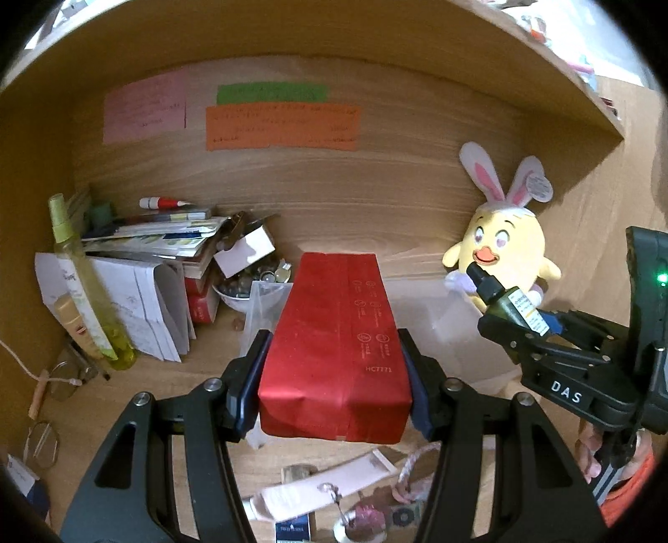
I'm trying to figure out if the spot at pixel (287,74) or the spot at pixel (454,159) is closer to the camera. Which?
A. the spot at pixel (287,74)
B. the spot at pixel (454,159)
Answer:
A. the spot at pixel (287,74)
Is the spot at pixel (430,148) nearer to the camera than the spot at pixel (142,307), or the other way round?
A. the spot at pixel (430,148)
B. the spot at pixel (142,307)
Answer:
B. the spot at pixel (142,307)
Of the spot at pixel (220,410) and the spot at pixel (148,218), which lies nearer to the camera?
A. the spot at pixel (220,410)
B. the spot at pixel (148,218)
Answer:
A. the spot at pixel (220,410)
